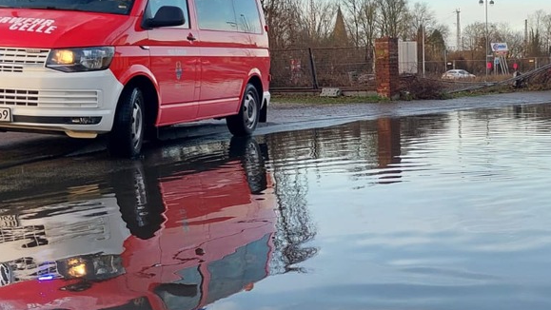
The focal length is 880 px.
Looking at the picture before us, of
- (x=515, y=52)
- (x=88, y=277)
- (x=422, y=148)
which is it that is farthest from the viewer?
(x=515, y=52)

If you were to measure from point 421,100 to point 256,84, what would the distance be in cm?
1227

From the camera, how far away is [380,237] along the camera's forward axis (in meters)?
5.25

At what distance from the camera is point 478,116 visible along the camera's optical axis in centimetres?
1715

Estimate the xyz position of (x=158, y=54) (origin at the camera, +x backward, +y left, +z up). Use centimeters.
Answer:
(-1014, 129, 112)

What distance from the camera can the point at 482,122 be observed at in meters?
15.3

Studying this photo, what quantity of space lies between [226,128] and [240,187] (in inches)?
289

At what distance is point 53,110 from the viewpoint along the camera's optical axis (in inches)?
357

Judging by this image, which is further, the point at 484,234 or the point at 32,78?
the point at 32,78

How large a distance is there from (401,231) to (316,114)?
13.1 metres

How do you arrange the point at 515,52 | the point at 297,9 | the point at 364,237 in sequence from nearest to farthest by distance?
the point at 364,237 < the point at 297,9 < the point at 515,52

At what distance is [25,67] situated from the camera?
356 inches

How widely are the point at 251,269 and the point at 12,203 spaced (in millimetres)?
3056

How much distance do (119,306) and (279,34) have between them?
28.4 m

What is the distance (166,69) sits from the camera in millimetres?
10356

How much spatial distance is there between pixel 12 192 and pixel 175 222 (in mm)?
2250

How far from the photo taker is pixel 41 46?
9.00 meters

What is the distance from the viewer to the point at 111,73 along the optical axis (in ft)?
30.5

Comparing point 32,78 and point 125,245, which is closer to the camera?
point 125,245

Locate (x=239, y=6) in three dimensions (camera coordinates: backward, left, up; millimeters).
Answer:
(-12667, 499, 2105)

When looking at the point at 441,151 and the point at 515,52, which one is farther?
the point at 515,52

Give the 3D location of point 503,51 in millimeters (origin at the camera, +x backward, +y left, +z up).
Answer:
(-55401, -14585, 6633)

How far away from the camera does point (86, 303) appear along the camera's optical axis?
13.1 ft
